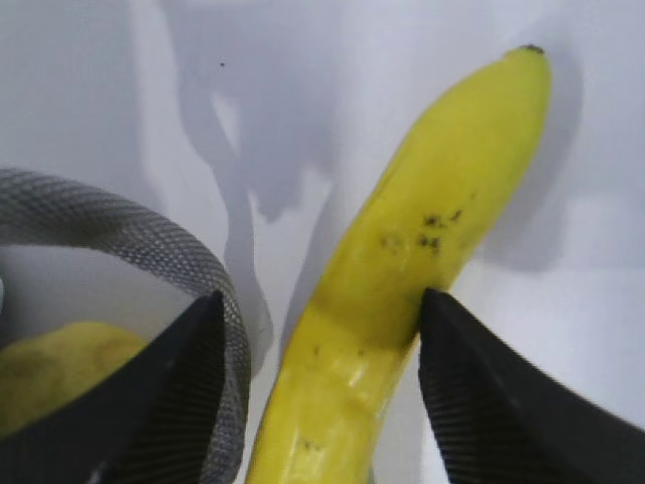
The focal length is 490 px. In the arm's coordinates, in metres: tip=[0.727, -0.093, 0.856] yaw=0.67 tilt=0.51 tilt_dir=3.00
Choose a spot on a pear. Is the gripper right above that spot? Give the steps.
Pear: at (50, 364)
Going straight down, the gripper lands at: (334, 316)
Error right in the image: about -0.085 m
Error up in the image: about -0.018 m
Image right, in the arm's axes = (cos(yaw), sin(yaw)) = (cos(0.67), sin(0.67)) = (0.784, 0.621)
Image up, in the arm's axes = (-sin(yaw), cos(yaw)) = (-0.621, 0.784)
Move = error right * image right + error up * image up = -0.085 * (0.784, 0.621) + (-0.018) * (-0.621, 0.784) = (-0.055, -0.067) m
New position = tip + move = (0.727, -0.093) + (-0.055, -0.067) = (0.672, -0.160) m
Distance to move = sqrt((-0.055)^2 + (-0.067)^2) = 0.087 m
Lined up (within 0.02 m)? 0.087 >= 0.02, so no
